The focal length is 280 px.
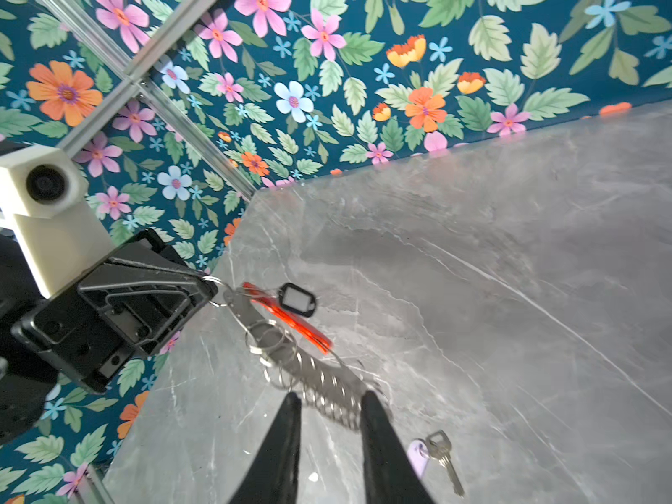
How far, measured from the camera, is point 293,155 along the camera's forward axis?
72.4 centimetres

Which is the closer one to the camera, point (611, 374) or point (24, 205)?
point (24, 205)

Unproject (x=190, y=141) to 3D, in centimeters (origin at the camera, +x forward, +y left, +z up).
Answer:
(77.3, 40.6, 29.1)

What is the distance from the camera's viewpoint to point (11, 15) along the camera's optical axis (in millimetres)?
516

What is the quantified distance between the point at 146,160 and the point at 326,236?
51.4cm

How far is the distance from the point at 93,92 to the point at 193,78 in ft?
0.744

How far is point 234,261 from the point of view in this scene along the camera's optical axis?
72.7 cm

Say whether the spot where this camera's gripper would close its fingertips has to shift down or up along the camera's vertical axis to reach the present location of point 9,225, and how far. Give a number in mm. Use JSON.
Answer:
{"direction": "up", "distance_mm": 62}

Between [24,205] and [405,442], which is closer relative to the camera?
[24,205]

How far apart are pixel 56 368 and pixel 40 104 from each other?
66.4cm

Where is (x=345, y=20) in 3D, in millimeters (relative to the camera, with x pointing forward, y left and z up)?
(438, -15, 344)

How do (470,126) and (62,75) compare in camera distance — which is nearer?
(470,126)

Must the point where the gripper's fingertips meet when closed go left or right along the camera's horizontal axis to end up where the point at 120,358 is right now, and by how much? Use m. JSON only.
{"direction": "left", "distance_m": 0.143}

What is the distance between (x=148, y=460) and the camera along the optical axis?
528 mm

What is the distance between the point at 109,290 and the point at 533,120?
593 mm

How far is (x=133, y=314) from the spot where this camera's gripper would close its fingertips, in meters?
0.160

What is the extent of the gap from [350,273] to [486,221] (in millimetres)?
225

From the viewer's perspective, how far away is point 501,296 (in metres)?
0.358

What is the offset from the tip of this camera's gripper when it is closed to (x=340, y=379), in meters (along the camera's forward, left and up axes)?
(0.028, -0.006, -0.004)

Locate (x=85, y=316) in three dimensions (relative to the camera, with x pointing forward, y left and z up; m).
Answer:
(0.173, 0.156, -0.038)

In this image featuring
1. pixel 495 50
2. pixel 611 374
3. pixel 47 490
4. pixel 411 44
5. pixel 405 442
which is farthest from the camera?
pixel 47 490

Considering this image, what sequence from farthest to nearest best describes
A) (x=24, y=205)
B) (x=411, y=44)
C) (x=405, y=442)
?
(x=411, y=44), (x=405, y=442), (x=24, y=205)

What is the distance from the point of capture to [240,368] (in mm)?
527

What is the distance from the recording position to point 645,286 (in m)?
0.293

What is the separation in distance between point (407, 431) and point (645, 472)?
7.66 inches

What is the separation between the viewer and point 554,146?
422mm

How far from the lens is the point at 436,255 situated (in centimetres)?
43.3
